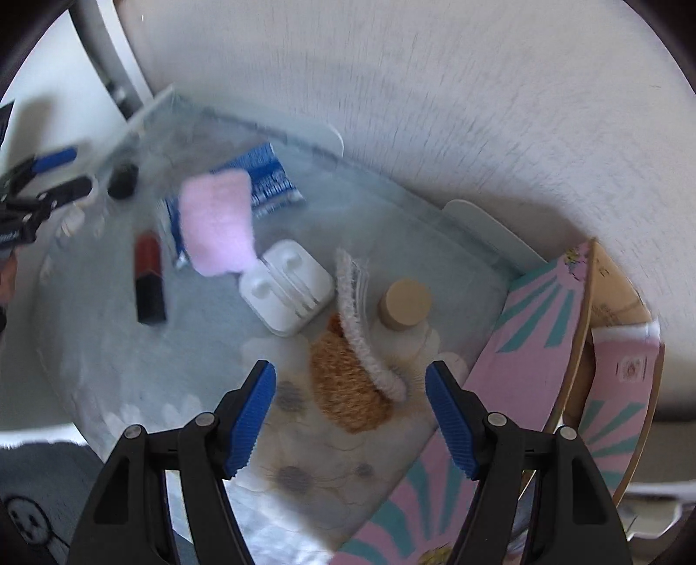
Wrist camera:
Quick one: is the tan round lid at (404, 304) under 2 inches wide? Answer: Yes.
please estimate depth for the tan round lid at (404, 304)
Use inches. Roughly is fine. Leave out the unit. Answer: 7
